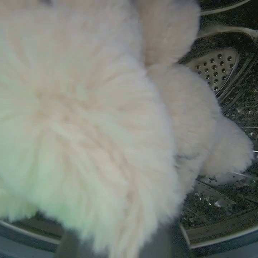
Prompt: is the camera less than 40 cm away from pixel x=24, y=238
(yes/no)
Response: yes

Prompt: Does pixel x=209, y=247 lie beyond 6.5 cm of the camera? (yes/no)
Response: yes

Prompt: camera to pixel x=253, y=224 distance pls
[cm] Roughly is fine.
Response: 14 cm

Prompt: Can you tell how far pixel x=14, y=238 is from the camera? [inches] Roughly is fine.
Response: 6 in

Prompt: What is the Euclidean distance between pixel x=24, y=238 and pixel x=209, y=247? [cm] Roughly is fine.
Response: 16 cm

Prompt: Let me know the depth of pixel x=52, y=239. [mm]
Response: 163 mm

